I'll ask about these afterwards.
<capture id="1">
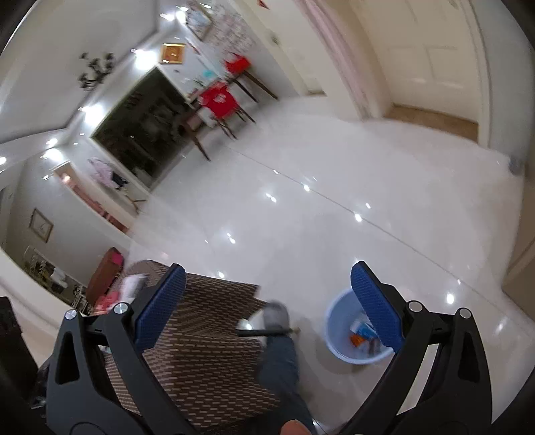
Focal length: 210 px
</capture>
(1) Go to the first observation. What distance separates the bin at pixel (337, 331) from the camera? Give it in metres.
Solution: 0.6 m
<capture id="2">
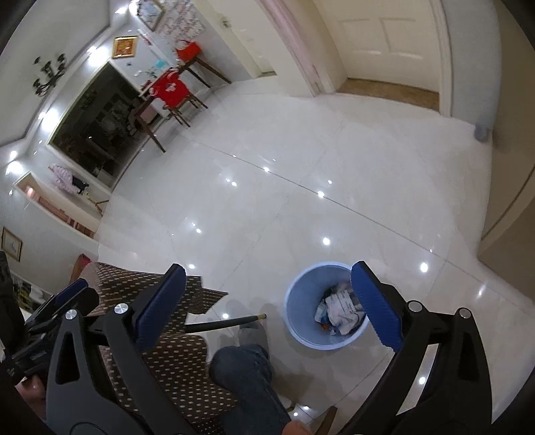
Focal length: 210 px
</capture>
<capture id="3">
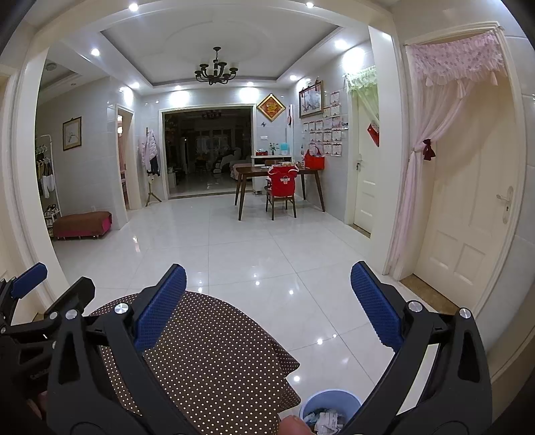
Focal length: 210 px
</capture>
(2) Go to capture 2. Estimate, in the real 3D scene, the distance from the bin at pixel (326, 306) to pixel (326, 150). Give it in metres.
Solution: 0.8 m
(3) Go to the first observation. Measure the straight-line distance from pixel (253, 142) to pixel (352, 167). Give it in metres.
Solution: 1.5 m
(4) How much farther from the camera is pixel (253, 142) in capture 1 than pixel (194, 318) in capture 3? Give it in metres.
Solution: 1.9 m
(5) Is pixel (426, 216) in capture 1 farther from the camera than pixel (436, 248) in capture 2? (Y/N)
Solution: Y
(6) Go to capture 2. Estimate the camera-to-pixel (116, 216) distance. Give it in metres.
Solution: 2.6 m
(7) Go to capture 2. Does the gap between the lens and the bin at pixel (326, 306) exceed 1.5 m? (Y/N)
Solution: N
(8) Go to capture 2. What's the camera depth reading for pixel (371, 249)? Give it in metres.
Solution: 0.7 m
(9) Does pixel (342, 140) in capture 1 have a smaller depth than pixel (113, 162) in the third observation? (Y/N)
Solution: Y
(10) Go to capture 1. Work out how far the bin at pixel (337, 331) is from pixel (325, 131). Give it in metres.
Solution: 1.5 m
